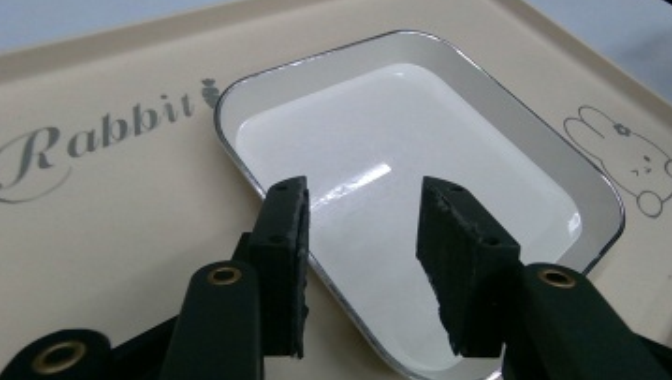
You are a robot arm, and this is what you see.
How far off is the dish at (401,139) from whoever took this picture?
I'd say 21.4 centimeters.

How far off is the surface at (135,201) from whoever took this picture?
I'd say 16.0 centimeters.

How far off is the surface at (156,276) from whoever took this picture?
I'd say 14.6 centimeters.

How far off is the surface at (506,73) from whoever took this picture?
I'd say 27.0 centimeters.

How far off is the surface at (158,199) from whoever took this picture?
I'd say 16.3 centimeters.

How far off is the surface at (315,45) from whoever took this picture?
I'd say 24.3 centimeters.

